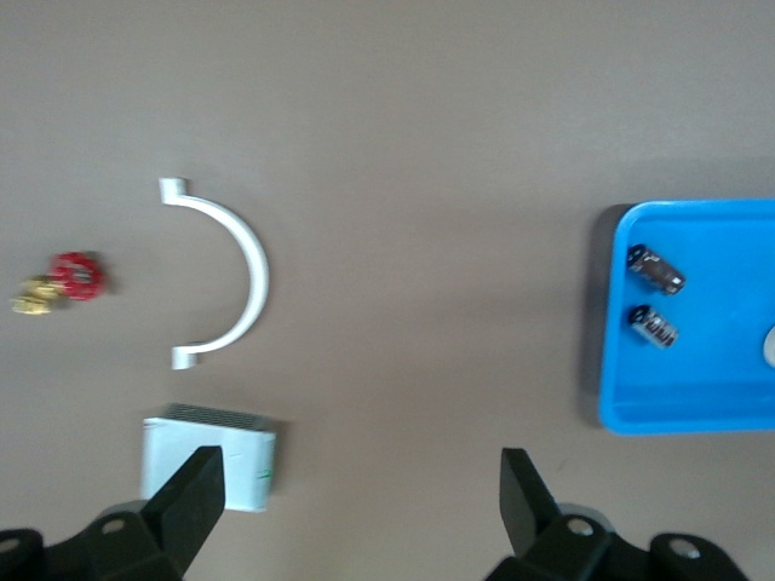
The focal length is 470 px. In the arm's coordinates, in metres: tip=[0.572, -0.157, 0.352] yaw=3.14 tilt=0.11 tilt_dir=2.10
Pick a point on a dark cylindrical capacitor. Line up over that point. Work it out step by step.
Dark cylindrical capacitor: at (647, 321)
Going straight down, the gripper lands at: (364, 295)
Gap right in the picture: about 0.306 m
Gap up in the picture: about -0.034 m
Picture right, in the arm's axes = (cos(yaw), sin(yaw)) = (cos(3.14), sin(3.14)) = (-1.000, 0.002)
Picture up, in the arm's axes = (-sin(yaw), cos(yaw)) = (-0.002, -1.000)
Move = gap right * picture right + gap up * picture up = 0.306 * (-1.000, 0.002) + (-0.034) * (-0.002, -1.000) = (-0.306, 0.035) m
Target = tip + move = (0.572, -0.157) + (-0.306, 0.035) = (0.266, -0.122) m
Distance to move = sqrt((-0.306)^2 + 0.035^2) = 0.308 m
Lined up before the move (within 0.02 m)? 0.308 >= 0.02, so no
